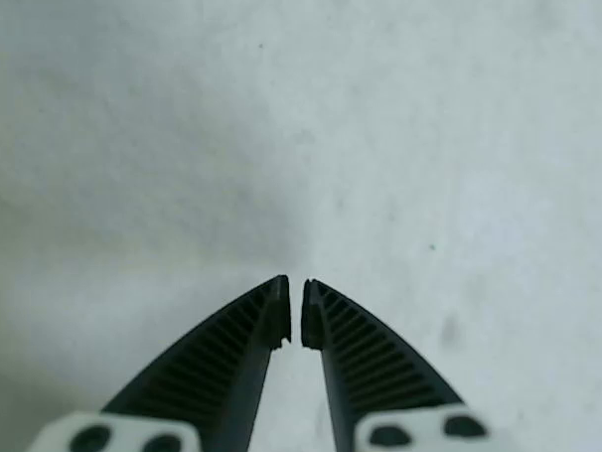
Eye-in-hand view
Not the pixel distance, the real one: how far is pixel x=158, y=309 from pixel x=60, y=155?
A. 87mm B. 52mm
B
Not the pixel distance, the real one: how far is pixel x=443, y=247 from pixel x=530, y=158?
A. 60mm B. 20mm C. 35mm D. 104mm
C
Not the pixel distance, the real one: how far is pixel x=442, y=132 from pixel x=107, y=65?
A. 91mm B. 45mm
A
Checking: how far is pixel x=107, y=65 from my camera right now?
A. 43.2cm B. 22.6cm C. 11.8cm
C
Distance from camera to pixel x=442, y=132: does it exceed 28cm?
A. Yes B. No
B
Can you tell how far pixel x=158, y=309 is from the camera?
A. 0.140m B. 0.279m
A
